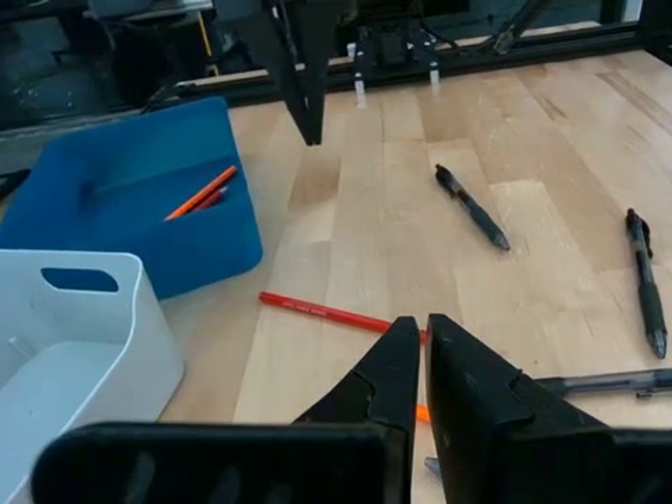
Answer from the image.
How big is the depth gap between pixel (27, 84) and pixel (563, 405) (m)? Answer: 3.218 meters
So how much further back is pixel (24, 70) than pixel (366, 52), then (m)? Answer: 2.545 meters
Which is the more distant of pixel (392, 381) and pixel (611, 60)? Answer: pixel (611, 60)
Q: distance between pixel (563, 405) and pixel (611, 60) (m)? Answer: 0.693 meters
